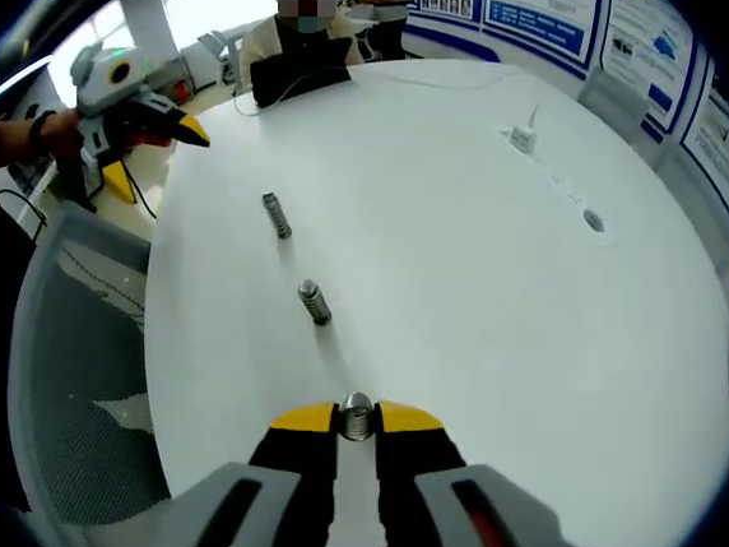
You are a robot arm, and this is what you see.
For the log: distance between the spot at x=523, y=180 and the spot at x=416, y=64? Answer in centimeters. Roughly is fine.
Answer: roughly 55 centimetres
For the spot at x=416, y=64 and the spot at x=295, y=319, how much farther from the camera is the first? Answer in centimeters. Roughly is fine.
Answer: roughly 36 centimetres
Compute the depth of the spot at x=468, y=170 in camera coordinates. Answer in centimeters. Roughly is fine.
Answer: roughly 32 centimetres
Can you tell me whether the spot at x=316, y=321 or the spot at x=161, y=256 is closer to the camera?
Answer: the spot at x=316, y=321
